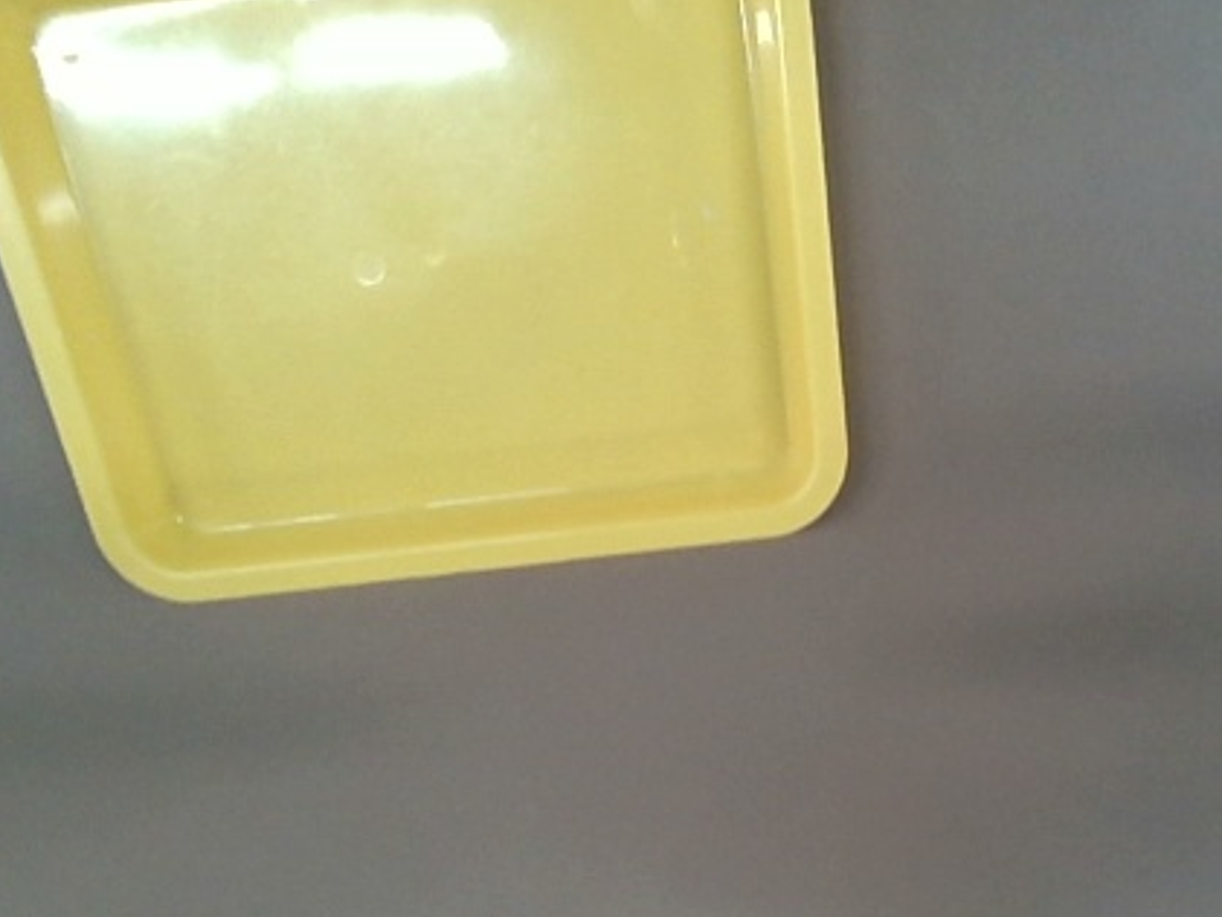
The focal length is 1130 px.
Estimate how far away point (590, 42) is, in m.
0.45
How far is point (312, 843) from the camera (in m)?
0.58
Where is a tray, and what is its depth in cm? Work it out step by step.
Location: (413, 242)
Endpoints: (7, 271), (825, 204)
Span in the image = sqrt((825 - 7)^2 + (271 - 204)^2) = 821 px
True span: about 33.4 cm
Distance = focal length * true span / span in the image = 1130 * 33.4 / 821 = 46.0 cm
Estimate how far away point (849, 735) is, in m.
0.56
